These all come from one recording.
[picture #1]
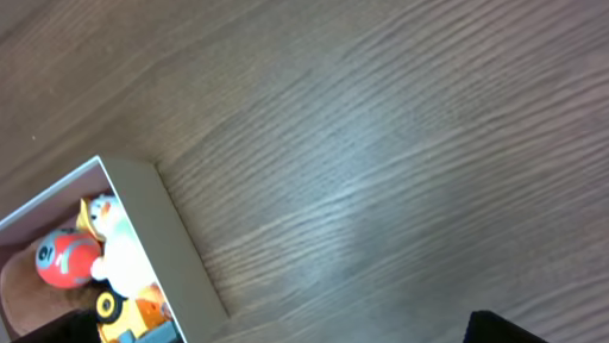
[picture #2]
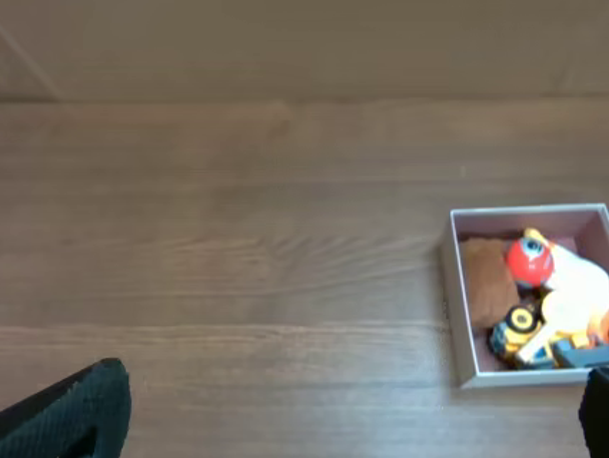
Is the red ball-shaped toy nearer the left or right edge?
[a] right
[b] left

a

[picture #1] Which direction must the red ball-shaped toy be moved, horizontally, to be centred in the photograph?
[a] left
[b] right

b

